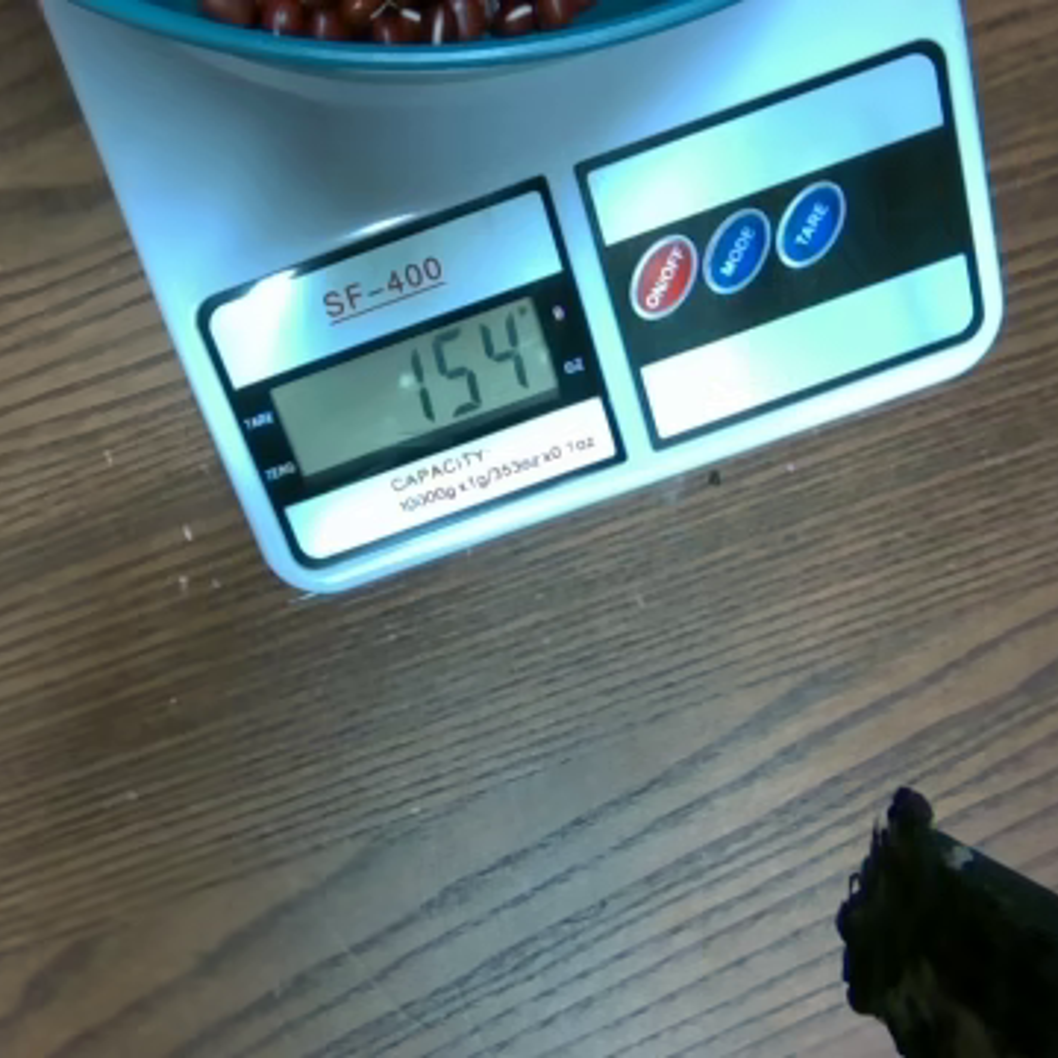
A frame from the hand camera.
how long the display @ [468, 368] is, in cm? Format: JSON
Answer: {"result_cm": 5.2}
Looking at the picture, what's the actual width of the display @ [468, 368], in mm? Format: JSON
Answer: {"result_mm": 18}
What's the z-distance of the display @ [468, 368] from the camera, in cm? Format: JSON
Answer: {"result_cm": 18.1}
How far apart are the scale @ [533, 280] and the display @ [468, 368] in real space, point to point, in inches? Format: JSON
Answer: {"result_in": 0.8}
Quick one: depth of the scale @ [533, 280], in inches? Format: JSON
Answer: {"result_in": 7.0}
